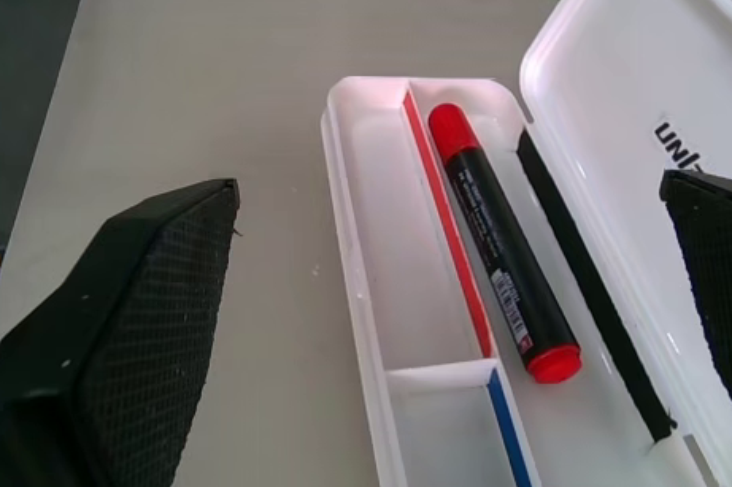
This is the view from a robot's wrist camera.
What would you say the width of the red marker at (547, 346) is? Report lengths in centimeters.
1.6 centimeters
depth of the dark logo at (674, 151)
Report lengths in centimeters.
21.5 centimeters
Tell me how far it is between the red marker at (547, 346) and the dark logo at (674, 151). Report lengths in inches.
3.2 inches
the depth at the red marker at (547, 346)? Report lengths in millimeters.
194 millimeters
